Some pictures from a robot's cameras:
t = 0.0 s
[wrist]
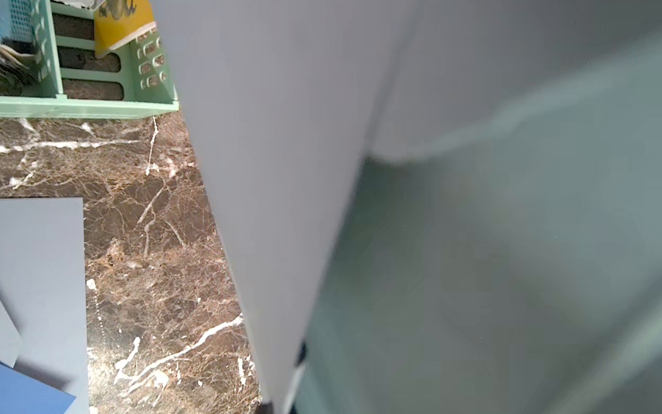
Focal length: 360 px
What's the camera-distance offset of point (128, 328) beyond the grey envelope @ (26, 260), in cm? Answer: 7.4 cm
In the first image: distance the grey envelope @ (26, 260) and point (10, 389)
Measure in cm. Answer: 10.5 cm
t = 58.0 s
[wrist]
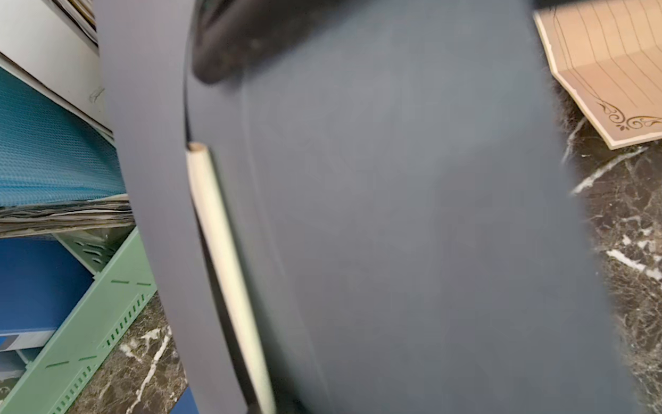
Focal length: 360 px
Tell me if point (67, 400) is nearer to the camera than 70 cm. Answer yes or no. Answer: yes
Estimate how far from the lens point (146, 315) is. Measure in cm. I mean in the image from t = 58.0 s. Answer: 32.6 cm
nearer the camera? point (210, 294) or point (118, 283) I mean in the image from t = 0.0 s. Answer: point (118, 283)
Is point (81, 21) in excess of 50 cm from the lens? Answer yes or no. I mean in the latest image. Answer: no
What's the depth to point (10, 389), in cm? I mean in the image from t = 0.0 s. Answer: 26.1 cm
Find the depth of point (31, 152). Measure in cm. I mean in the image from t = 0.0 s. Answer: 26.4 cm
